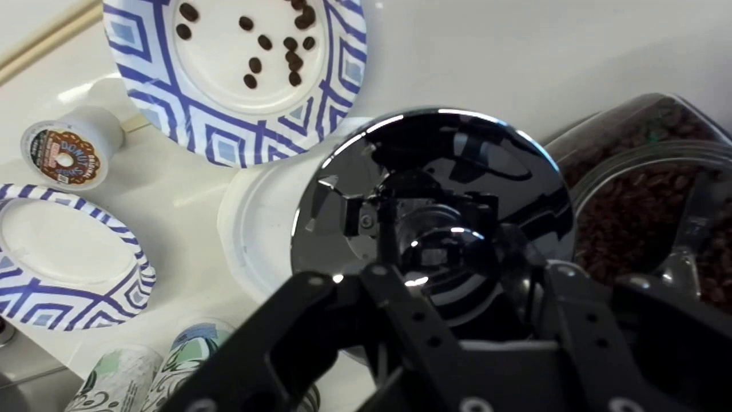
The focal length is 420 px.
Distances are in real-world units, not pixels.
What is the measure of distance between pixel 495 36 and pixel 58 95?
0.310m

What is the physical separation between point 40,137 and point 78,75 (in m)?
0.054

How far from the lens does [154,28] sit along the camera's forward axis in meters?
0.258

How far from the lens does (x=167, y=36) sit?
0.269 m

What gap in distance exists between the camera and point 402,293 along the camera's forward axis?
0.109 meters

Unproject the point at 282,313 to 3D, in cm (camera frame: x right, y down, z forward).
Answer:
(-2.1, 2.6, 10.4)

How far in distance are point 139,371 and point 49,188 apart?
21.7 centimetres

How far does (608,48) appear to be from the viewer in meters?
0.309

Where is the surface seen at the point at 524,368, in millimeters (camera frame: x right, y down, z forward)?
(33, 34, 89)

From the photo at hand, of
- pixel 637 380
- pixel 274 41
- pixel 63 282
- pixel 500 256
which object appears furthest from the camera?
pixel 63 282

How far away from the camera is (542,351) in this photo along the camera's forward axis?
9.4cm

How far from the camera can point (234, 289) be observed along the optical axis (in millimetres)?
411

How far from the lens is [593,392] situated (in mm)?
72

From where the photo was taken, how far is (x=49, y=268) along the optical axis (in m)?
0.371

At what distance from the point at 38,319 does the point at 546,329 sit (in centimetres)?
42.2

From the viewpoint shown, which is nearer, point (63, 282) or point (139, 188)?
point (139, 188)

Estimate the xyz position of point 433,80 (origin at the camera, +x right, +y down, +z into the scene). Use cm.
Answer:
(4.8, -9.5, 31.3)

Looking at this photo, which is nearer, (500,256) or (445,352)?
(445,352)

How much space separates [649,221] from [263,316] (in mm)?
262

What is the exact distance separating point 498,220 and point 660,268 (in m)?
0.163

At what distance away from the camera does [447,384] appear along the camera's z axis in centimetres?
7.3

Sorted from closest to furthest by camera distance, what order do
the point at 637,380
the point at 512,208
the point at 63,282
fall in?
the point at 637,380 < the point at 512,208 < the point at 63,282

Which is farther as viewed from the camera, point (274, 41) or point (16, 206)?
point (16, 206)
